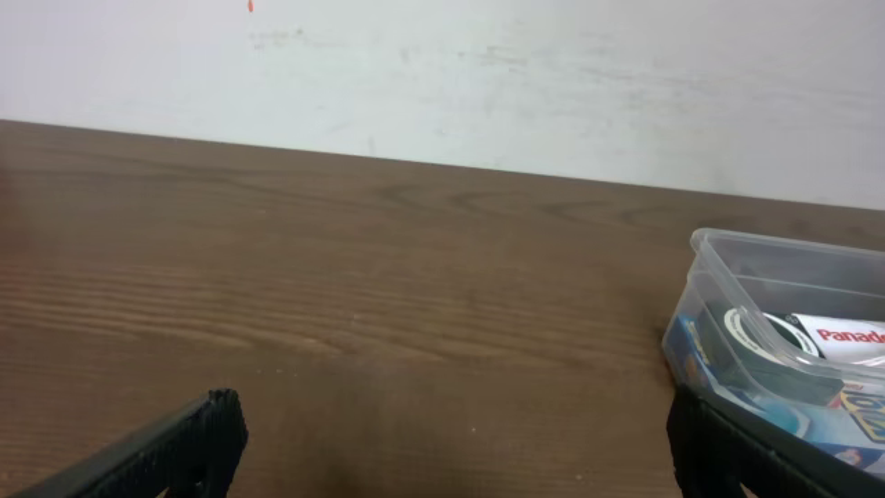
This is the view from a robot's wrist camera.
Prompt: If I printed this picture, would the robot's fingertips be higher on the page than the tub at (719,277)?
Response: No.

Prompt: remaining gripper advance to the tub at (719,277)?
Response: 17.1 centimetres.

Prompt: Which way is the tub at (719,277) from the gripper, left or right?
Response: Right.

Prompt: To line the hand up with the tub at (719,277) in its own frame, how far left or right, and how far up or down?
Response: Right: 17.0 centimetres; down: 6.5 centimetres.

